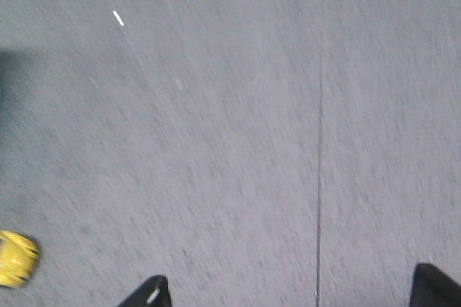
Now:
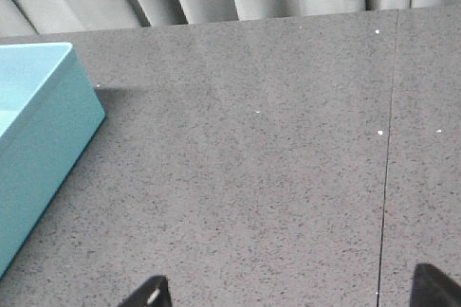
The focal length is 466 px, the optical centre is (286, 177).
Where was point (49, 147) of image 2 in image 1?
out of view
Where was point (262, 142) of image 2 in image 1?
[187, 123]
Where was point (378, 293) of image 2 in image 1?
[317, 294]
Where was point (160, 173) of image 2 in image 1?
[74, 164]
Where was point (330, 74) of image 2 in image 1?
[256, 37]
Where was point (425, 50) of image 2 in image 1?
[355, 10]
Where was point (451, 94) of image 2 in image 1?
[382, 66]
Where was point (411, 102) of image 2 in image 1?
[342, 75]
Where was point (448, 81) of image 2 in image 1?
[378, 49]
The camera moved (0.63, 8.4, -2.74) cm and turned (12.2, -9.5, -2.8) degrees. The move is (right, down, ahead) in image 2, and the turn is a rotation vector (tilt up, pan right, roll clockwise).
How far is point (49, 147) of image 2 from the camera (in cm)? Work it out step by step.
Match in image 1: out of view, so can't triangulate
Depth by eye ≈ 49.8 cm
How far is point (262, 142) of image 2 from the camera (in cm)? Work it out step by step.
Match in image 1: (187, 123)
Lens distortion: small
With the camera's turn undone = (187, 123) rotated by (-12.2, 9.5, 2.8) degrees = (266, 220)
Shift in y = 220 − 142 = 78 px
Pixels from centre = 220 − 177 = 43 px
Depth = (focal length × move down − pixels from centre × move ahead) ÷ shift = (466 × 8.4 − 43 × (-2.74)) ÷ 78 = (3914.4 − (-117.82)) ÷ 78 = 4032.22 ÷ 78 = 51.7 cm
